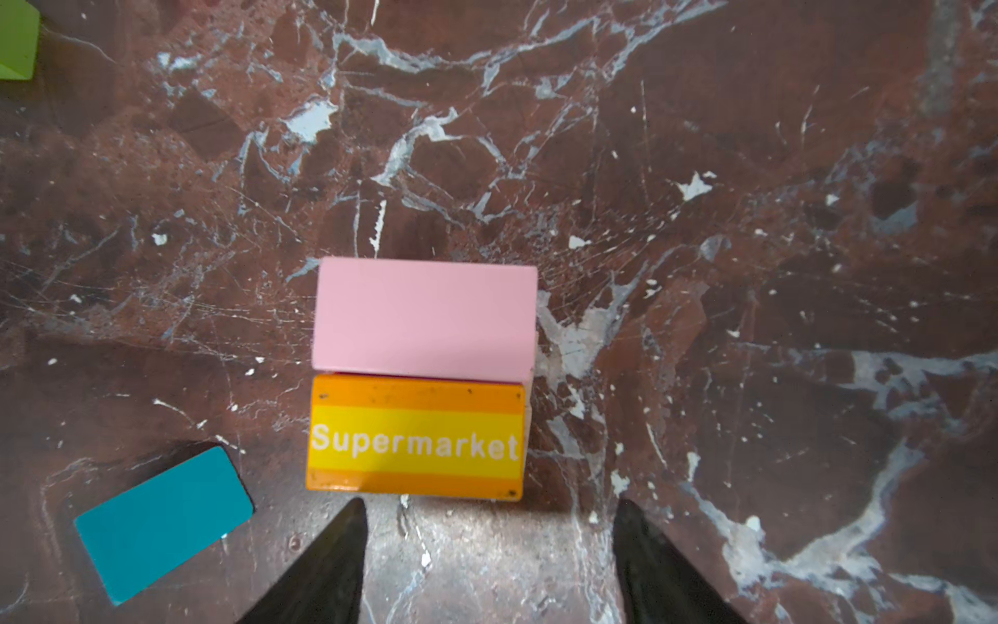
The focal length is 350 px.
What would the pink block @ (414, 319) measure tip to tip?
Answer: 6.0cm
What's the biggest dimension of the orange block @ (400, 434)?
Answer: 5.7cm
